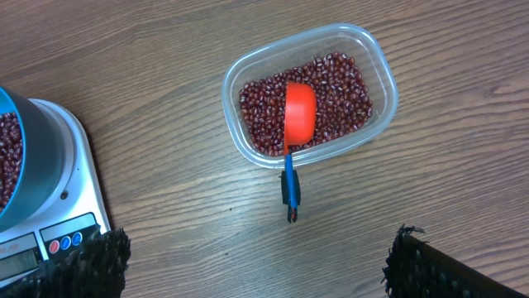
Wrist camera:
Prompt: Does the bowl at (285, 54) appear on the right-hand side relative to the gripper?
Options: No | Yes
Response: Yes

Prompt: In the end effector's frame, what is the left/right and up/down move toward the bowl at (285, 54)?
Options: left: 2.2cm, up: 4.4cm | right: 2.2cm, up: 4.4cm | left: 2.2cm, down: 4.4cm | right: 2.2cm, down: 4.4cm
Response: right: 2.2cm, up: 4.4cm

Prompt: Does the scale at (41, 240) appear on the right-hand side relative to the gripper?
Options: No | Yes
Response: No

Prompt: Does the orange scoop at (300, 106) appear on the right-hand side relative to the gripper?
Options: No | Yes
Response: Yes

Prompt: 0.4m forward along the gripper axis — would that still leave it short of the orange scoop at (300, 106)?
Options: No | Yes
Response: No

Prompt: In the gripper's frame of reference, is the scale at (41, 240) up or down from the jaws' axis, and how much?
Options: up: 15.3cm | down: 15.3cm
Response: down: 15.3cm

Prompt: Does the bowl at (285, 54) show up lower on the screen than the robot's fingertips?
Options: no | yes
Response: no

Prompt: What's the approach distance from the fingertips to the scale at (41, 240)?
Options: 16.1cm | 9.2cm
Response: 16.1cm

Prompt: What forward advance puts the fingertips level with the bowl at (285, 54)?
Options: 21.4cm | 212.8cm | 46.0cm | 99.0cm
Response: 21.4cm

